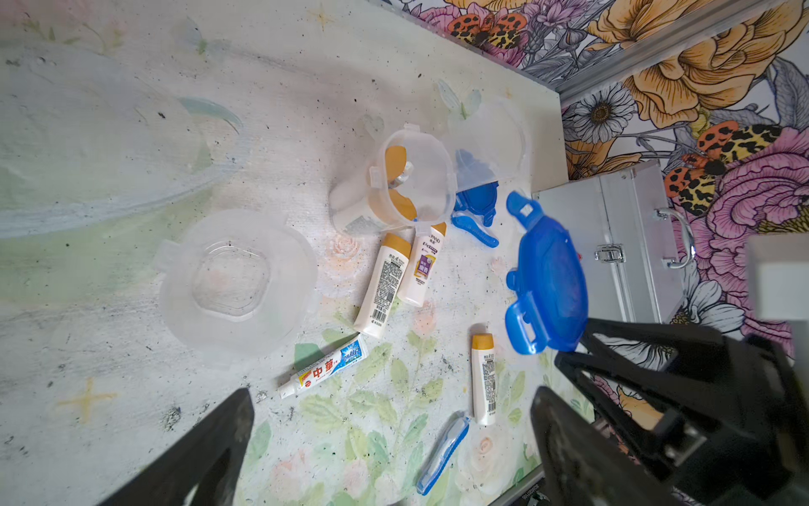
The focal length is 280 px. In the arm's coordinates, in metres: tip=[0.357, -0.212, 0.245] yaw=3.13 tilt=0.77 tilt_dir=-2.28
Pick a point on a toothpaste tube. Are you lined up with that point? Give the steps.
Toothpaste tube: pixel (344, 357)
Going straight down, the gripper lands at: (275, 318)
Error right in the image ≈ 0.073 m
Error up in the image ≈ -0.045 m
Image right, in the arm's axes = (cos(yaw), sin(yaw)) = (cos(3.13), sin(3.13)) = (-1.000, 0.012)
Image up, in the arm's axes = (-sin(yaw), cos(yaw)) = (-0.012, -1.000)
Move = error right × image right + error up × image up = 0.073 × (-1.000, 0.012) + (-0.045) × (-0.012, -1.000) = (-0.072, 0.046) m
Goal = tip + move = (0.357, -0.212) + (-0.072, 0.046) = (0.285, -0.166) m
Length of the move = √((-0.072)² + 0.046²) = 0.085 m
Lined up (within 0.02 m)? 0.085 ≥ 0.02, so no
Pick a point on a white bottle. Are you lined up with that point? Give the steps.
White bottle: pixel (394, 251)
Going straight down, the gripper lands at: (275, 318)
Error right in the image ≈ 0.133 m
Error up in the image ≈ 0.069 m
Image right, in the arm's axes = (cos(yaw), sin(yaw)) = (cos(3.13), sin(3.13)) = (-1.000, 0.012)
Image up, in the arm's axes = (-sin(yaw), cos(yaw)) = (-0.012, -1.000)
Move = error right × image right + error up × image up = 0.133 × (-1.000, 0.012) + 0.069 × (-0.012, -1.000) = (-0.134, -0.067) m
Goal = tip + move = (0.357, -0.212) + (-0.134, -0.067) = (0.223, -0.279) m
Length of the move = √((-0.134)² + (-0.067)²) = 0.150 m
Lined up (within 0.02 m)? 0.150 ≥ 0.02, so no
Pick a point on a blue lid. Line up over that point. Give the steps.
Blue lid: pixel (546, 280)
Going straight down, the gripper lands at: (275, 318)
Error right in the image ≈ 0.129 m
Error up in the image ≈ 0.037 m
Image right, in the arm's axes = (cos(yaw), sin(yaw)) = (cos(3.13), sin(3.13)) = (-1.000, 0.012)
Image up, in the arm's axes = (-sin(yaw), cos(yaw)) = (-0.012, -1.000)
Move = error right × image right + error up × image up = 0.129 × (-1.000, 0.012) + 0.037 × (-0.012, -1.000) = (-0.129, -0.035) m
Goal = tip + move = (0.357, -0.212) + (-0.129, -0.035) = (0.228, -0.247) m
Length of the move = √((-0.129)² + (-0.035)²) = 0.134 m
Already lined up (within 0.02 m)? 0.134 ≥ 0.02, so no
